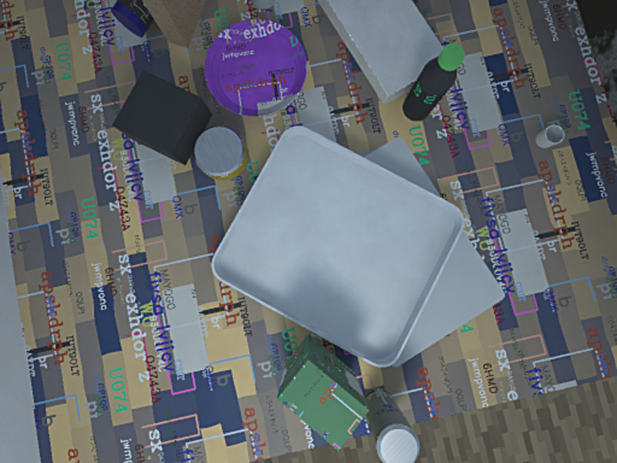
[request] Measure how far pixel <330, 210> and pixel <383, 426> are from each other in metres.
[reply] 0.321 m.
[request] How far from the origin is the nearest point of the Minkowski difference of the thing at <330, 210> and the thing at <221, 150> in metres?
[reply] 0.036 m.
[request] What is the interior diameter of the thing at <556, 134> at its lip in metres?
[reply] 0.028 m.
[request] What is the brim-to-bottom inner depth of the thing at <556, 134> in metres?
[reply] 0.023 m.
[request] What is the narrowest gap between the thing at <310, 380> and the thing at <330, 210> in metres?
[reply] 0.011 m.
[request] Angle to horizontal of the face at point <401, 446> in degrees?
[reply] 0°.
